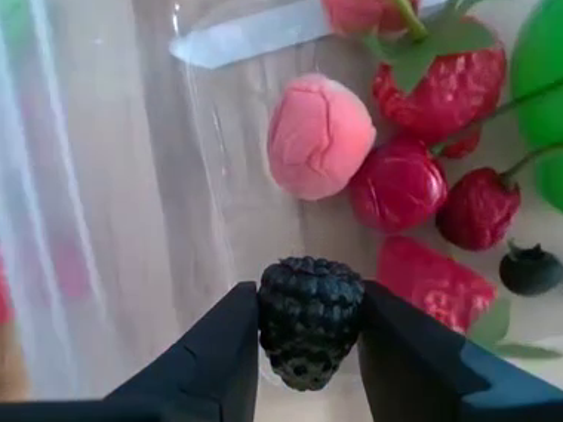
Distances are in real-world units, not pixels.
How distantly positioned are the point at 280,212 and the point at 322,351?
0.06 metres

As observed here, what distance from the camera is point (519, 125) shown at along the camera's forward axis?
0.381 ft

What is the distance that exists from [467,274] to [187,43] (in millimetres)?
102

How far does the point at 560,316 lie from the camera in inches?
5.35

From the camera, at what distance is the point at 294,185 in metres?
0.12

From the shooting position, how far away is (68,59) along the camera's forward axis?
0.15m

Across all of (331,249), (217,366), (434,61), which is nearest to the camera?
(217,366)

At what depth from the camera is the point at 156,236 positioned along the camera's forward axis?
0.15 meters

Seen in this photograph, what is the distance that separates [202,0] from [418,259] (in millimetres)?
96

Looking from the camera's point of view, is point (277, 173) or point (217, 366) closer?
point (217, 366)

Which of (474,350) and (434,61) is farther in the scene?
(434,61)

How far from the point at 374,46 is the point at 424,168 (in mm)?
33

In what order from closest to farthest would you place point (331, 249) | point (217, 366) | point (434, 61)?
point (217, 366) < point (434, 61) < point (331, 249)

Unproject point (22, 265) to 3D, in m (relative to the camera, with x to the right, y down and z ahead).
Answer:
(-0.074, 0.016, 0.135)

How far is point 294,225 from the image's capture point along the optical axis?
0.14 metres

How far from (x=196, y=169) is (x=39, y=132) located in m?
0.05

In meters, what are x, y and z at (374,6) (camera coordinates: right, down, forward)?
(0.022, -0.049, 0.118)

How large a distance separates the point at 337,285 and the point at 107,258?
0.09 metres

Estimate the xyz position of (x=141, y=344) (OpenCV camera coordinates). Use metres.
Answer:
(-0.044, 0.042, 0.149)

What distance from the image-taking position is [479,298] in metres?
0.11

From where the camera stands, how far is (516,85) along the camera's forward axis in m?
0.11

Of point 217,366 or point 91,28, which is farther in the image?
point 91,28

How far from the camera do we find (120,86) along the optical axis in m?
0.15
